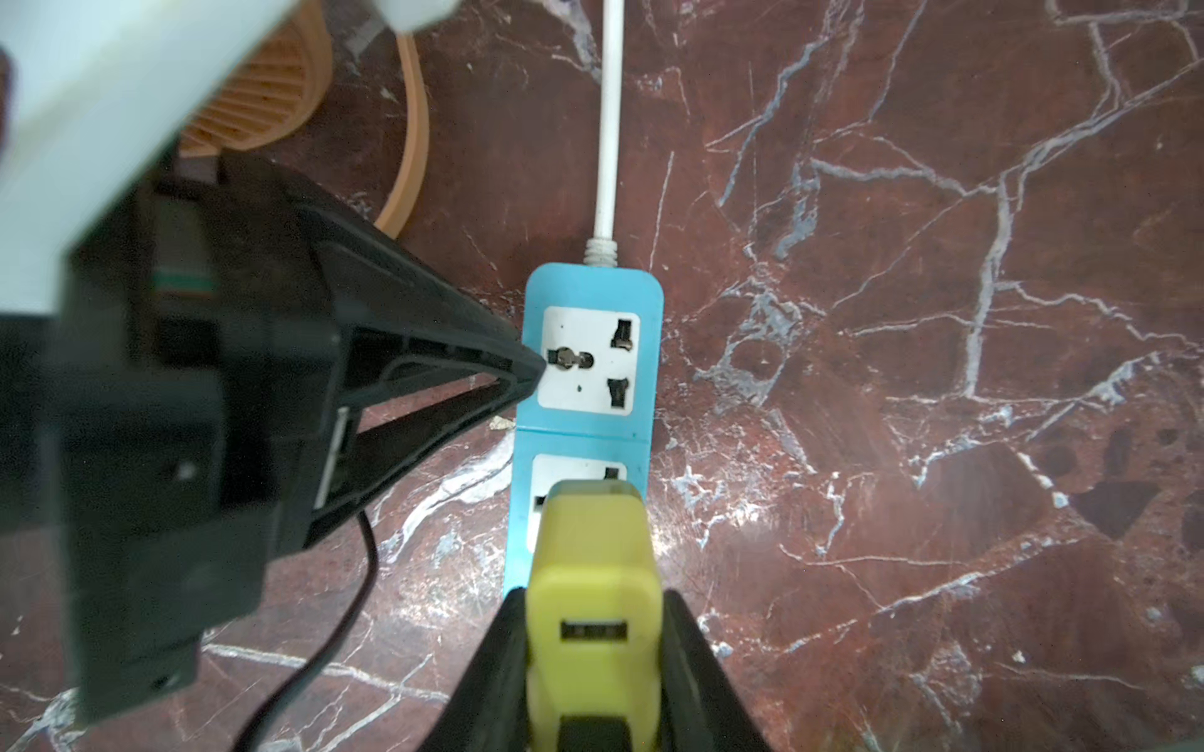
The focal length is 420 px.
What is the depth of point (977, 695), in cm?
18.0
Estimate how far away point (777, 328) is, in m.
0.177
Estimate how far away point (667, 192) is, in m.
0.177
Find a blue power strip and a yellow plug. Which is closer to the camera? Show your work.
Blue power strip: at (596, 442), depth ≈ 15.1 cm
Yellow plug: at (596, 599), depth ≈ 8.0 cm
Comparison: 8.0 < 15.1
Closer: yellow plug
